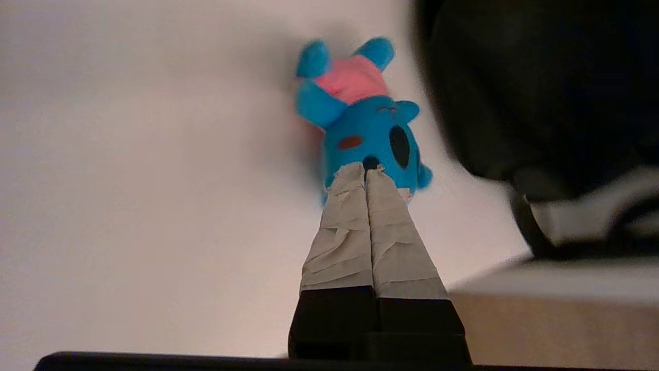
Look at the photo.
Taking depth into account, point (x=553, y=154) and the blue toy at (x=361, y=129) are 9.8 inches apart.
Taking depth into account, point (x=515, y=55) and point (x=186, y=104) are 14.3 inches apart.
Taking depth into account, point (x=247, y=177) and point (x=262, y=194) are 0.8 inches apart.
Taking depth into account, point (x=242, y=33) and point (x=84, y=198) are 8.7 inches apart.
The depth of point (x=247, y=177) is 12.4 inches.
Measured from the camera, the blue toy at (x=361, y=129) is 11.3 inches away.
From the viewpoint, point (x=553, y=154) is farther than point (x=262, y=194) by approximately 2.6 inches.
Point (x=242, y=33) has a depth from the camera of 14.0 inches.
